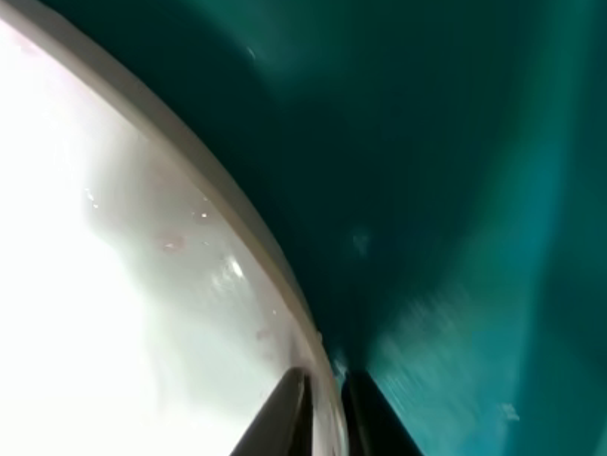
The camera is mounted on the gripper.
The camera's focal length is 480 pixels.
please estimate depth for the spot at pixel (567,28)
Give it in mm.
around 60 mm
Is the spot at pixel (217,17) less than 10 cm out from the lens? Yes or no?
yes
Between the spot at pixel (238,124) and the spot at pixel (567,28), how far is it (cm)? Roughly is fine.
around 5 cm
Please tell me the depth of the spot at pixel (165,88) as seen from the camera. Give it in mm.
around 78 mm
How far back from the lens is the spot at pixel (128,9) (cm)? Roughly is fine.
around 7 cm
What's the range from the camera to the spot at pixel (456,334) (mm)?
around 91 mm
